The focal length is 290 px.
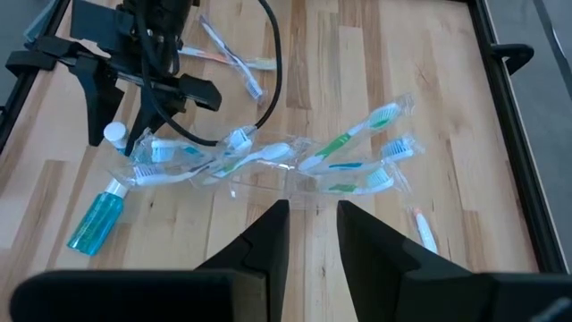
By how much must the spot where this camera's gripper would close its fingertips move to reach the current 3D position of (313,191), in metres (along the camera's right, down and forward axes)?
(0.026, 0.022, 0.286)

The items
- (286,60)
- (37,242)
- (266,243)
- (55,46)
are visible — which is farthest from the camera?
(286,60)

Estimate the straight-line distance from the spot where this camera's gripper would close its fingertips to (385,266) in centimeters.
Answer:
4.6

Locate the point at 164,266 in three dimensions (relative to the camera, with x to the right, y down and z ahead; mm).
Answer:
(-144, 123, 340)

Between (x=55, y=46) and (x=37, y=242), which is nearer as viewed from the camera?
(x=55, y=46)

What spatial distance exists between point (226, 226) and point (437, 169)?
316mm

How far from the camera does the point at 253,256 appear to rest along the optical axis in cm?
6.4

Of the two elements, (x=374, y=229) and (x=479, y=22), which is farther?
(x=479, y=22)

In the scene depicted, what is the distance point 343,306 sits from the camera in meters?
0.347

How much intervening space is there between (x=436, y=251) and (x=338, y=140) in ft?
0.713

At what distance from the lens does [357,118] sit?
44.8 cm

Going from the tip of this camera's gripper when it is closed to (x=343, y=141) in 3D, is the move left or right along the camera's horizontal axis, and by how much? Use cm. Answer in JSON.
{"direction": "right", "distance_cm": 4.9}

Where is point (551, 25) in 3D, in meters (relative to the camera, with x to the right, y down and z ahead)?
(1.756, -0.902, 1.911)

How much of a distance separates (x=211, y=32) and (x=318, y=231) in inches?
13.86

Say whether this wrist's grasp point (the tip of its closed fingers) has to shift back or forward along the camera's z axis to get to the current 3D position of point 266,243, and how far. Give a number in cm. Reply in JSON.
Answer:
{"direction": "back", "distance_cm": 3.9}

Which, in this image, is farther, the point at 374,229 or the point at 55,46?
the point at 55,46

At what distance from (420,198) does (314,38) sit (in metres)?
0.311

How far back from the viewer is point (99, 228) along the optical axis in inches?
13.08

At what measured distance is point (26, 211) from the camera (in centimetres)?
34.4

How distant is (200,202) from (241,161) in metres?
0.135

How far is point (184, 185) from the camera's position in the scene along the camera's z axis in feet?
1.241

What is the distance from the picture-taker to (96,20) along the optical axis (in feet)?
0.797

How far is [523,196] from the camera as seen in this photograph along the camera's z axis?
16.78 inches

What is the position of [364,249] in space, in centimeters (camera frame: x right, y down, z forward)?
(2.1, 2.3, 7.7)

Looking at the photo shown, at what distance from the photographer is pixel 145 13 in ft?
0.824

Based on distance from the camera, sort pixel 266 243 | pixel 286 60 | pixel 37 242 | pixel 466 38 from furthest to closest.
1. pixel 466 38
2. pixel 286 60
3. pixel 37 242
4. pixel 266 243

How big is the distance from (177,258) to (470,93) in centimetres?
52.4
